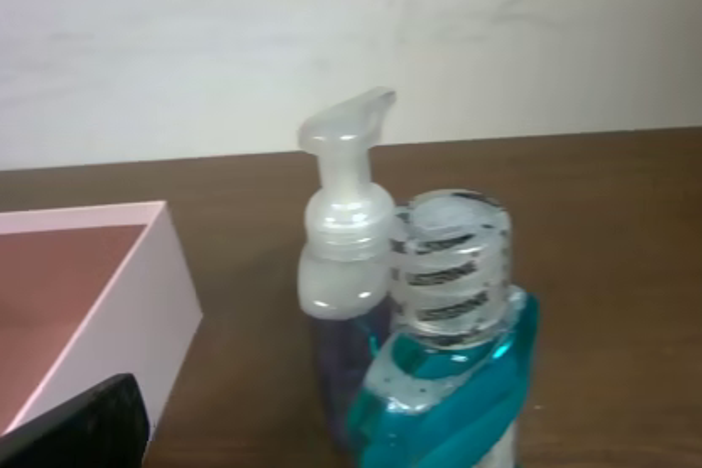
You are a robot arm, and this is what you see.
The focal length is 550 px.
Is the gripper to the left of the box located at (34, 303) in the image? Return a boolean. -> false
Which way is the blue Listerine bottle located at (436, 408) from the hand, and how far along each of the hand's axes? -> right by 0.8 cm, down by 3.7 cm, forward by 3.6 cm
With 10 cm more along my pointing direction, would I still be short of the box located at (34, 303)? Return a boolean. -> true
